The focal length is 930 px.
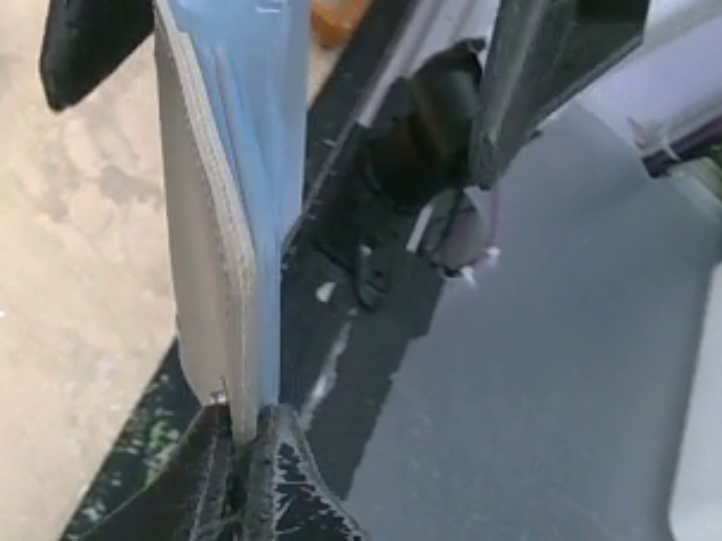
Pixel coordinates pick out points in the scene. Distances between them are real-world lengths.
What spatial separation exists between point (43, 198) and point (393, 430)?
28.2cm

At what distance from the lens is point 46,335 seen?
1.739 feet

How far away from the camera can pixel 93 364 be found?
0.54m

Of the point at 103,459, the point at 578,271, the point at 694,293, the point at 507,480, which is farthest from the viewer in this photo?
the point at 694,293

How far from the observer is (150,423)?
553 millimetres

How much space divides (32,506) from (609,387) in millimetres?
499

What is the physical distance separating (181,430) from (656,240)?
55.5cm

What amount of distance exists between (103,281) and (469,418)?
0.29 m

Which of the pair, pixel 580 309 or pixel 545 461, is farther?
pixel 580 309

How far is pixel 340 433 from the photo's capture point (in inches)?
24.42

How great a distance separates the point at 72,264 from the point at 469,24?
486 mm

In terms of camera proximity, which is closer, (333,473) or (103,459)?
(103,459)

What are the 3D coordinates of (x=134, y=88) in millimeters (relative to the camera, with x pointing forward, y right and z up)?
(632, -157, 126)

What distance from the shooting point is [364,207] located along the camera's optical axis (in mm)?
701

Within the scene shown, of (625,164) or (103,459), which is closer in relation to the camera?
(103,459)

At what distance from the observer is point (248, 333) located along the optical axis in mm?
127

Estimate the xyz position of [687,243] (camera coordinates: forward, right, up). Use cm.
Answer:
(96.0, 33.1, 2.8)

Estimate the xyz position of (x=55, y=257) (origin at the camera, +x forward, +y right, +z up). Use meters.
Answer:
(0.551, -0.186, 0.008)

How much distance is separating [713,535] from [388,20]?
50.6 centimetres

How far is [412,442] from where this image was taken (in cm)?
65.3

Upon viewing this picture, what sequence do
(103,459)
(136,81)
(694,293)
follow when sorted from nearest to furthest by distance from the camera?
(103,459) → (136,81) → (694,293)

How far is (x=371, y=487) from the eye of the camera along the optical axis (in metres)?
0.62

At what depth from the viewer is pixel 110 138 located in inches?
23.83
